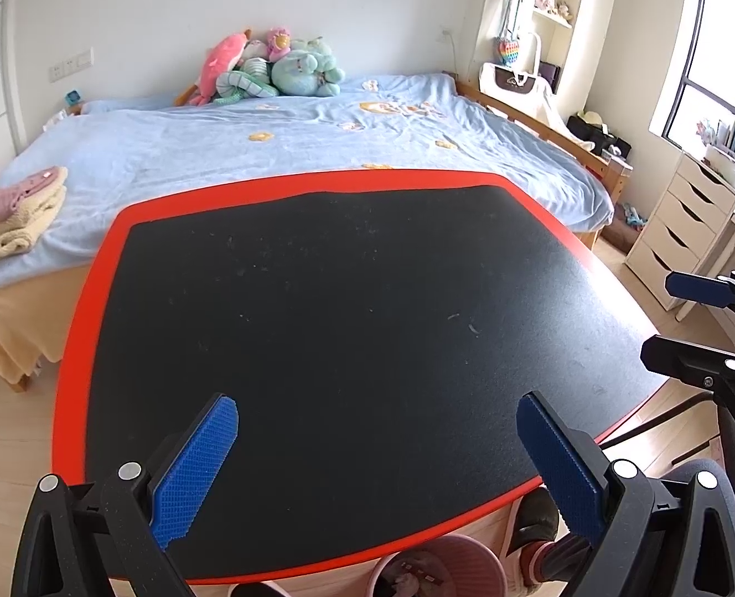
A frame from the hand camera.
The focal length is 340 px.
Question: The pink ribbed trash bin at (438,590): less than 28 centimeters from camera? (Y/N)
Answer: N.

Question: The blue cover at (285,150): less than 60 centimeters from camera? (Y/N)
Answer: N.

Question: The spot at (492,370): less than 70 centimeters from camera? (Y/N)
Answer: Y.

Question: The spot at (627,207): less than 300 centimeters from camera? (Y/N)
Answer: Y.

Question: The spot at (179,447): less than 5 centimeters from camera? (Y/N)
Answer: N.

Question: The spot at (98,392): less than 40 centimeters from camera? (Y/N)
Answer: Y.

